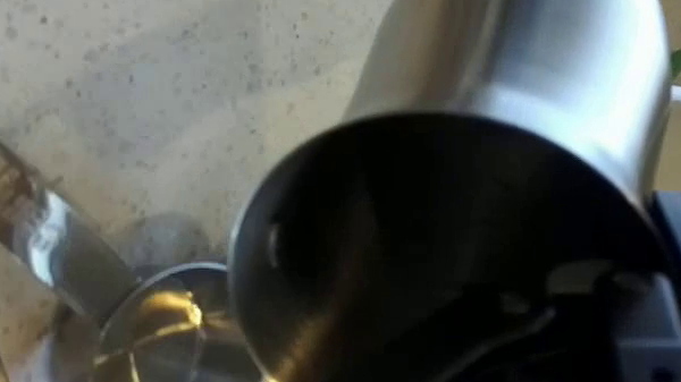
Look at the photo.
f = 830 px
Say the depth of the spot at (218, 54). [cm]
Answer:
Maybe 29.0 cm.
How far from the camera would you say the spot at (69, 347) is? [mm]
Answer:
The spot at (69, 347) sits about 271 mm away.
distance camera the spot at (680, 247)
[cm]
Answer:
It's roughly 13.1 cm from the lens.
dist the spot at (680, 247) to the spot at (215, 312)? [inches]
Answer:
Approximately 8.4 in.
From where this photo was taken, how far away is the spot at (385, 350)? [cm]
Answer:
11.0 cm.
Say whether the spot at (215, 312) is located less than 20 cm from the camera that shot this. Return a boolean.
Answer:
false
